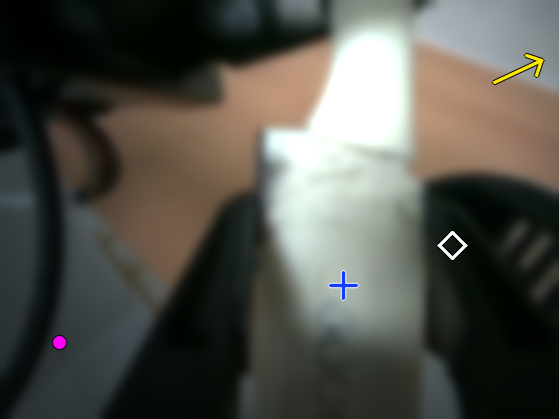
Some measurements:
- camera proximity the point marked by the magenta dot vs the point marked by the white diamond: The point marked by the white diamond
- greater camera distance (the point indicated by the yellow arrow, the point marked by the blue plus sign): The point indicated by the yellow arrow
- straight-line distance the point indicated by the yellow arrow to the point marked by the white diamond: 734 mm
